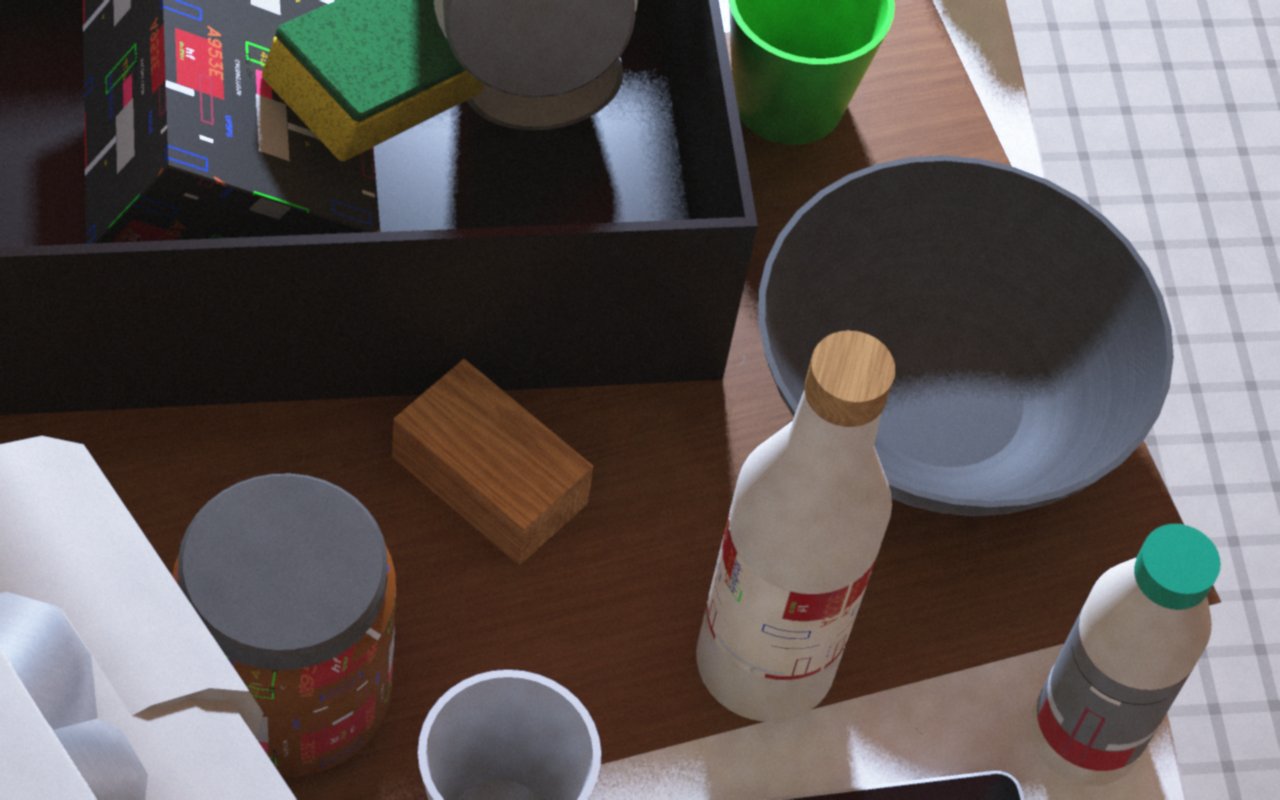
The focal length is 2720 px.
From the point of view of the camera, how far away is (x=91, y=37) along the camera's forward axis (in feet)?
3.996

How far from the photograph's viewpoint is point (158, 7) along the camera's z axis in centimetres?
116.7

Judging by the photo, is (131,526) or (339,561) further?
(339,561)

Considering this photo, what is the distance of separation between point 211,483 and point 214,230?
0.360 feet

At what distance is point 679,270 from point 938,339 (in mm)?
157

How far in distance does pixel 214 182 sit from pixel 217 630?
0.692 ft

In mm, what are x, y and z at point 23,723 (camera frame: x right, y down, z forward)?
(-186, 98, 821)

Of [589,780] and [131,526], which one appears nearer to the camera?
[131,526]

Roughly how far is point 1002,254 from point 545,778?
337 mm

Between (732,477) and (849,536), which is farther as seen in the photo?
(732,477)

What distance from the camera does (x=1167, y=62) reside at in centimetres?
216.6

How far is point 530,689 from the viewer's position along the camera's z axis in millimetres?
1060

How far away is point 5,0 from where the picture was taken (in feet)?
4.275

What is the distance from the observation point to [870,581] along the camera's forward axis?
1.183 m

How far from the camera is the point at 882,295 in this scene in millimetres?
1250

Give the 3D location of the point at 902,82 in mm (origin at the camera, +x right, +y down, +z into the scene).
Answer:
(129, -156, 1332)

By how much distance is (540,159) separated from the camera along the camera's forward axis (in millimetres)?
1283
